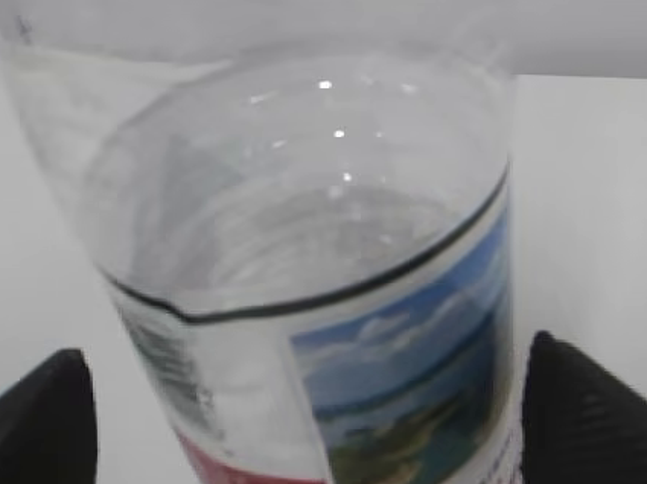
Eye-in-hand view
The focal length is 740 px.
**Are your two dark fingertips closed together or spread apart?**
They are spread apart, one on each side of the view.

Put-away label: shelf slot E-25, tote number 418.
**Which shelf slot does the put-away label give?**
The label gives shelf slot E-25.

**Judge whether the surface at (111,420) lies more than 0.55m away from the camera.**
Nope.

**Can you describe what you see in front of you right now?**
I see a clear, rounded plastic container close up, with a printed wrap that has a landscape picture and a dark line along its upper edge. It is on a plain, pale surface, and the view is rather blurry. Dark tips, probably my gripper's fingers, show at the lower left and lower right.

**Which one is farther, camera-wise: the surface at (233,478) or the point near (328,349)?**
The surface at (233,478).

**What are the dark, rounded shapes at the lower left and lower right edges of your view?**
Probably my gripper's fingertips

